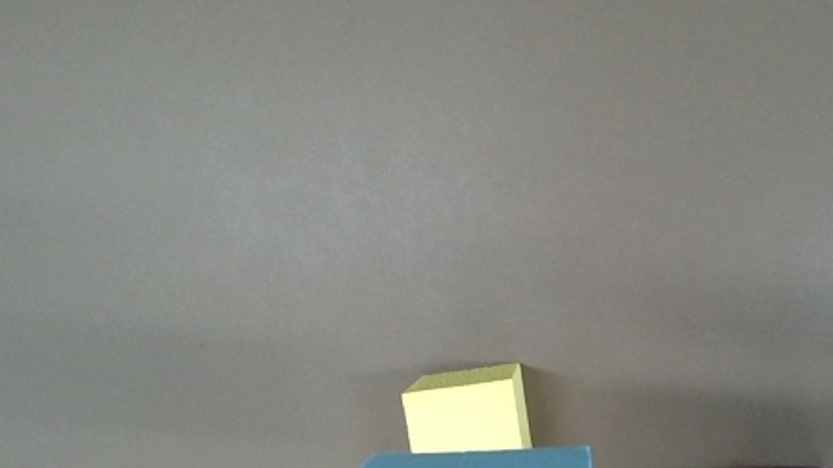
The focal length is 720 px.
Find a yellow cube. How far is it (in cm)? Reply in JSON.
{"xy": [459, 409], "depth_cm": 38.6}
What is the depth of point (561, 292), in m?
0.435
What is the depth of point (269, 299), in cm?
45.0
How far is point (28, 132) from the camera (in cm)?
45.4
